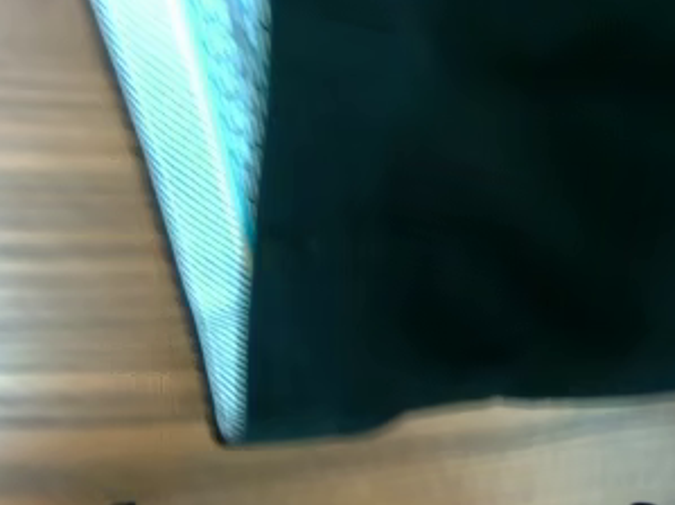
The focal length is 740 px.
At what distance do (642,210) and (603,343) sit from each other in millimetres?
49

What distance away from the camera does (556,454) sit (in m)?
0.295

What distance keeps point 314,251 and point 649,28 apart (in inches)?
4.86

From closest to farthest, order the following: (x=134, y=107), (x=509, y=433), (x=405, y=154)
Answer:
(x=134, y=107) → (x=405, y=154) → (x=509, y=433)

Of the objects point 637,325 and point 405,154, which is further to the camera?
point 637,325

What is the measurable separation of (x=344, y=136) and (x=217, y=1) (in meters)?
0.050

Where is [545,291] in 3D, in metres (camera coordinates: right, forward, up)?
(0.070, 0.243, -0.013)

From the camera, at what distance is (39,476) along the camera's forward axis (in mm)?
242

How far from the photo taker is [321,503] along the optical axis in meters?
0.277

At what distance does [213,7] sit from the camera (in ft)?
0.625

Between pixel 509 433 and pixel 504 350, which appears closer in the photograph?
pixel 504 350

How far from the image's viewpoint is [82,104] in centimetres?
19.6

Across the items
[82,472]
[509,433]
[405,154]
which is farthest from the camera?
[509,433]

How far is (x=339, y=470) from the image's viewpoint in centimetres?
27.1

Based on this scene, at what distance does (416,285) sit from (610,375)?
8.5 centimetres

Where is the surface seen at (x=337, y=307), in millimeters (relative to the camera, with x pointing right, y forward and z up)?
(0, 230, -17)

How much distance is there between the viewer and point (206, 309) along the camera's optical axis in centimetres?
22.4

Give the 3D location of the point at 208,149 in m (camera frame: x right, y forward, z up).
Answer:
(-0.035, 0.205, 0.028)

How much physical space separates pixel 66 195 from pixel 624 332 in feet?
0.616

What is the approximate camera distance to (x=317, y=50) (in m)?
0.202

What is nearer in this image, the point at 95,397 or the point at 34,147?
the point at 34,147

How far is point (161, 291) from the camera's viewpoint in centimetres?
22.3
